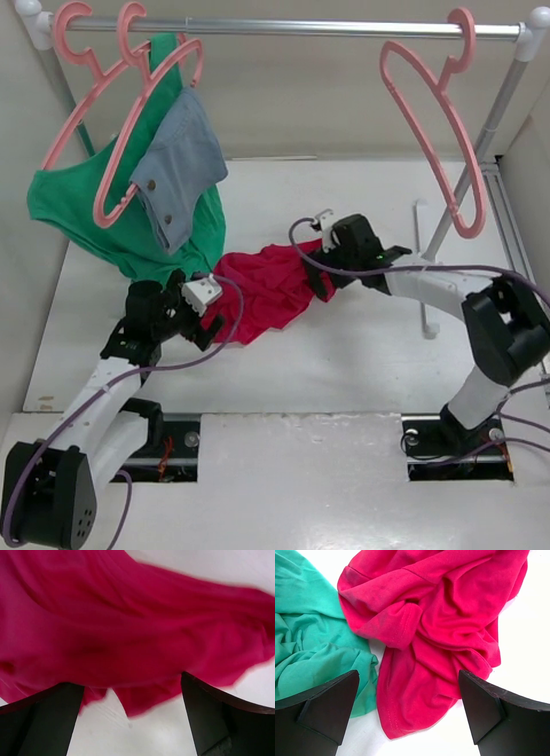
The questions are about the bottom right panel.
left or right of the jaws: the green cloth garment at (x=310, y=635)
left
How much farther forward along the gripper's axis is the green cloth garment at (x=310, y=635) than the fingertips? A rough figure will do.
around 4 inches
